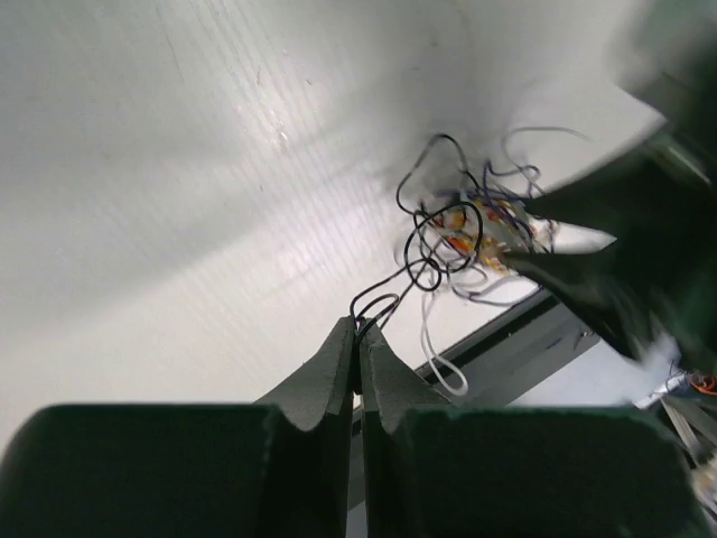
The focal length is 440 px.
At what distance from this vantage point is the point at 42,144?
142 millimetres

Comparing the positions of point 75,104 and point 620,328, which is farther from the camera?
point 620,328

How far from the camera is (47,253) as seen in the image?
0.164 m

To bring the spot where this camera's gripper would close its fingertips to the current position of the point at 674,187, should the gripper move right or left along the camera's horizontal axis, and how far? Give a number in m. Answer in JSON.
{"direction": "right", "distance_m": 0.107}

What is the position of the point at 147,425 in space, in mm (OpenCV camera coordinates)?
(-16, 11, 33)

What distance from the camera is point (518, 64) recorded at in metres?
0.212

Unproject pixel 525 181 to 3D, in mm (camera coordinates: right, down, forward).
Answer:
(101, -58, 269)

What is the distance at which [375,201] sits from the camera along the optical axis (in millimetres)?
223

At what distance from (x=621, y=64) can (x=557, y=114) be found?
0.046 metres

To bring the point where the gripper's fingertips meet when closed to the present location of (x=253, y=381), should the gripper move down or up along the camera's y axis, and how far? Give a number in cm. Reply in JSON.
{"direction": "down", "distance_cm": 4.7}

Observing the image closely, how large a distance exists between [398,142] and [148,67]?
4.30 inches

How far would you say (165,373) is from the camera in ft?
0.753

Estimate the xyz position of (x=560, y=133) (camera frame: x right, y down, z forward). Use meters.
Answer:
(0.117, -0.083, 0.257)

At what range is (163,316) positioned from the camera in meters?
0.207

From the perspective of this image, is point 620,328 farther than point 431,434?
Yes

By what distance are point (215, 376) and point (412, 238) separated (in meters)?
0.137

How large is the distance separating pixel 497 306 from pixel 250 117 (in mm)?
250

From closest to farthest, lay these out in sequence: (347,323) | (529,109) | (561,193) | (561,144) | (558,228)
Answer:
(347,323) → (561,193) → (529,109) → (561,144) → (558,228)

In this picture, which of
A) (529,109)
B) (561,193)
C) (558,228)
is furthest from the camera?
(558,228)

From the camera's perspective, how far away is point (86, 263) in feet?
0.571

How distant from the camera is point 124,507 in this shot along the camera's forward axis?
0.095ft

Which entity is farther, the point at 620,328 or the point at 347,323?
the point at 620,328

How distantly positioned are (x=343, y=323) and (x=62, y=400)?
163 mm

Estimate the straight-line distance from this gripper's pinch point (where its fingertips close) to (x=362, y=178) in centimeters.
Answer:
8.9

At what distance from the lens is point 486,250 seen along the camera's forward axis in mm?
260

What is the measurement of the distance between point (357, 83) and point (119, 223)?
111mm

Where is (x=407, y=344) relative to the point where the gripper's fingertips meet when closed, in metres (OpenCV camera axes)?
(0.035, 0.033, 0.171)
